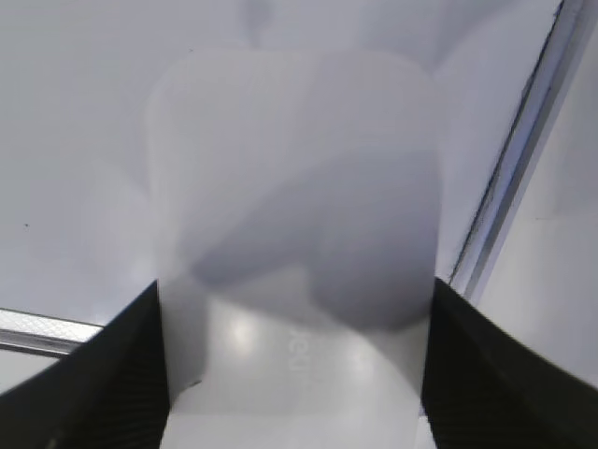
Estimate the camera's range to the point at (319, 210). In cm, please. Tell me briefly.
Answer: The camera sees the point at (319, 210) at a depth of 10.3 centimeters.
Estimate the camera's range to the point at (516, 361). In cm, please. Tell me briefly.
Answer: The camera sees the point at (516, 361) at a depth of 7.8 centimeters.
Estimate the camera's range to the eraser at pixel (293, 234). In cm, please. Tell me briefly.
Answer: The camera sees the eraser at pixel (293, 234) at a depth of 10.4 centimeters.
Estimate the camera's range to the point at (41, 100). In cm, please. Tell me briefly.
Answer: The camera sees the point at (41, 100) at a depth of 19.0 centimeters.
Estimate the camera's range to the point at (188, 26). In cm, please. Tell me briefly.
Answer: The camera sees the point at (188, 26) at a depth of 19.0 centimeters.
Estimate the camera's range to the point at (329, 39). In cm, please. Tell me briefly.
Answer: The camera sees the point at (329, 39) at a depth of 19.9 centimeters.
